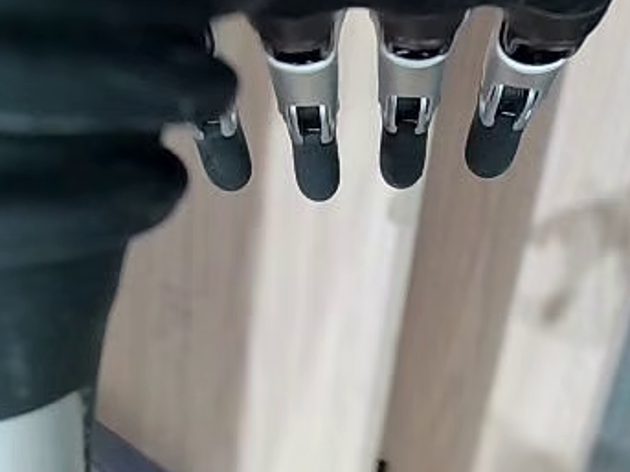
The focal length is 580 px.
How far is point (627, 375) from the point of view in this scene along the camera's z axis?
600 mm

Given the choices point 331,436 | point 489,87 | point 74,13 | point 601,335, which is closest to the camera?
point 74,13

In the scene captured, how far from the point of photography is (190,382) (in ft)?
1.262

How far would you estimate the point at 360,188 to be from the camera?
0.289 m

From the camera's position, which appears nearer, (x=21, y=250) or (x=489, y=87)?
(x=21, y=250)

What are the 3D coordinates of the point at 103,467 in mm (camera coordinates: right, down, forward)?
(-154, 167, 397)

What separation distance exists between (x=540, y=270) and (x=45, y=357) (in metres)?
0.599

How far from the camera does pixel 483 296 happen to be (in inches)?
24.77

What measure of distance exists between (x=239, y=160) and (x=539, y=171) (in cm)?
49.8

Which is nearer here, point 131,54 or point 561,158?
point 131,54

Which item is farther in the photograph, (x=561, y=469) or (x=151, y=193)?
(x=561, y=469)

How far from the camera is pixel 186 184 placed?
6.4 cm

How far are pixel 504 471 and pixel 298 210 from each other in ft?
1.504

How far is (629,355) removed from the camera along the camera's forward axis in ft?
1.965

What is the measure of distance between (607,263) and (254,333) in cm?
38.1

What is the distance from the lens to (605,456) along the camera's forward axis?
2.000 ft

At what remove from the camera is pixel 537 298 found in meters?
0.595

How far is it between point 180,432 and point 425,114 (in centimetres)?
30.9

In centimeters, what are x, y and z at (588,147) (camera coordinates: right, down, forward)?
(25.7, -8.1, 56.8)

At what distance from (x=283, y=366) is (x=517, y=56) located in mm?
239

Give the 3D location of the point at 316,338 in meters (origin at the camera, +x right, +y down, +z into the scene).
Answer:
(0.001, 0.056, 0.311)

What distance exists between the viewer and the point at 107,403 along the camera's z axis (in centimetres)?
45.9

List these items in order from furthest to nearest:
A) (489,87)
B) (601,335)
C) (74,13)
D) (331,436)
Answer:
(601,335), (331,436), (489,87), (74,13)
